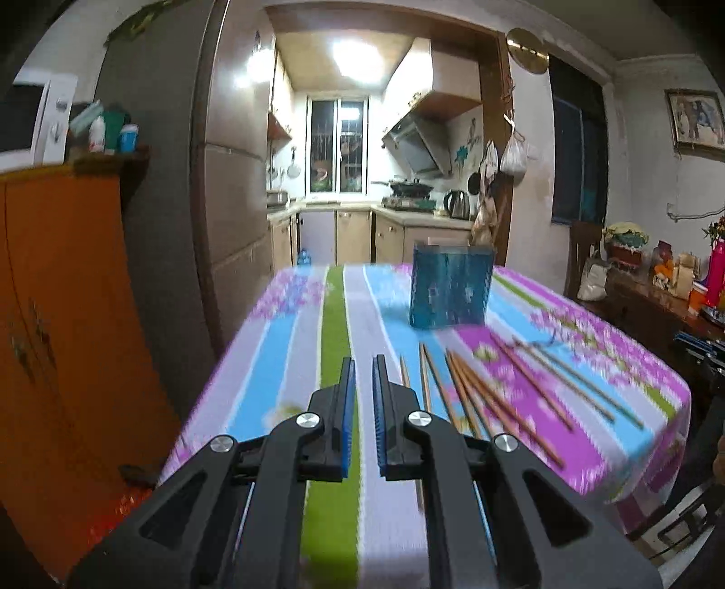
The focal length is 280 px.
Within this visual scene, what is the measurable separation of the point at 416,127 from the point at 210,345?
2.19 metres

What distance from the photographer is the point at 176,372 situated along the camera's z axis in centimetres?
80.8

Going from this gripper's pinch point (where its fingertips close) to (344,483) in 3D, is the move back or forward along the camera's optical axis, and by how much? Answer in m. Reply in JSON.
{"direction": "forward", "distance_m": 0.071}

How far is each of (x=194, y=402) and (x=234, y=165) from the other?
2.854 ft

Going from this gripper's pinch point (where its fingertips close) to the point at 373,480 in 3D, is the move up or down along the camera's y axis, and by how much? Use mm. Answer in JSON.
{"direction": "down", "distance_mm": 121}

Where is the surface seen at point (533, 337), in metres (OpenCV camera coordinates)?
(0.302, 0.068, 0.429)

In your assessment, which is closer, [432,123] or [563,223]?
[563,223]

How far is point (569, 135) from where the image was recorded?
131.5 cm

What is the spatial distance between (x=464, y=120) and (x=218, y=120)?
6.182 feet

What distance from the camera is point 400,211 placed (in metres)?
2.21

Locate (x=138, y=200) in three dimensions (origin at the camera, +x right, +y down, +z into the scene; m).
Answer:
(-0.694, -0.307, 0.605)

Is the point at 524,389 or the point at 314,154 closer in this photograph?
the point at 524,389

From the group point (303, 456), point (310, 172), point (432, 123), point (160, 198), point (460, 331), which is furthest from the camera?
point (310, 172)

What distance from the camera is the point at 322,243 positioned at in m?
3.10

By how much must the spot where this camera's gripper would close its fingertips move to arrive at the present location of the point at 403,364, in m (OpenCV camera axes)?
(0.054, 0.054, 0.244)

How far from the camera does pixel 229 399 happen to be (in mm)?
291

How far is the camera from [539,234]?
1492 millimetres

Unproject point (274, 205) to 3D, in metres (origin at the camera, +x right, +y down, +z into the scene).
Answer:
(-1.008, -1.066, 2.909)

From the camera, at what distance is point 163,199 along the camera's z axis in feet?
2.02

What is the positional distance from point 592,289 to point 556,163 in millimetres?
896

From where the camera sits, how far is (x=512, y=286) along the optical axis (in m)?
0.70

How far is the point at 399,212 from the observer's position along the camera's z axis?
2.12 m

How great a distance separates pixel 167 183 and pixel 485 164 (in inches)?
63.44

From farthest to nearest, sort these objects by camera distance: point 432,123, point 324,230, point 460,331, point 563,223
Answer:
1. point 324,230
2. point 432,123
3. point 563,223
4. point 460,331

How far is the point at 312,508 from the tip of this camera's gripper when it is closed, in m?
0.15

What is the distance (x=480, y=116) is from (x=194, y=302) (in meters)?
2.00
